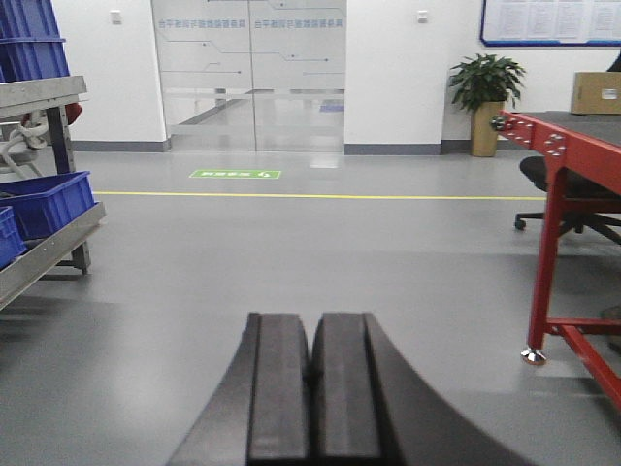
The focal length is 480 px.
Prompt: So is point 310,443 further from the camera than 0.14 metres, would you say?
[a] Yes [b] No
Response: b

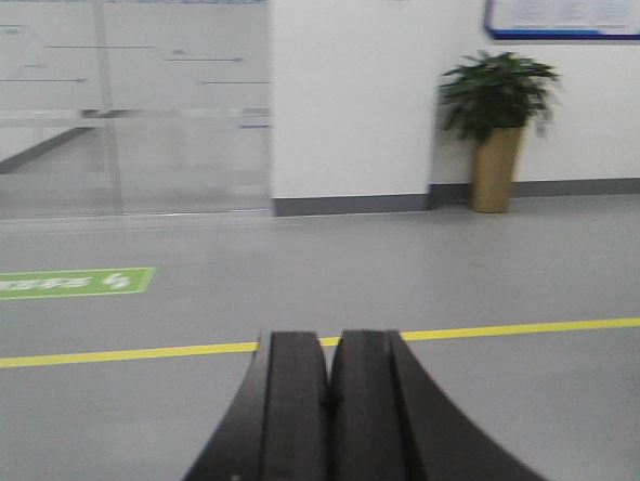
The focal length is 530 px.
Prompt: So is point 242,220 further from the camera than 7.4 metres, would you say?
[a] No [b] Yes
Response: a

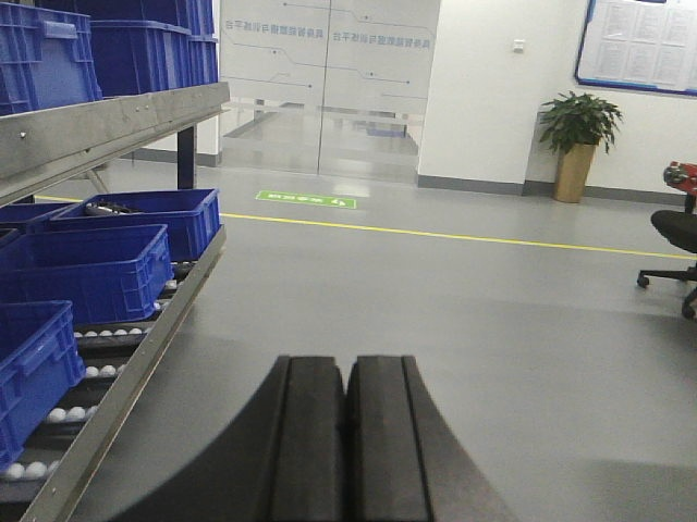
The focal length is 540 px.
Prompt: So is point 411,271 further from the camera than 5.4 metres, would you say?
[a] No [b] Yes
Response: a

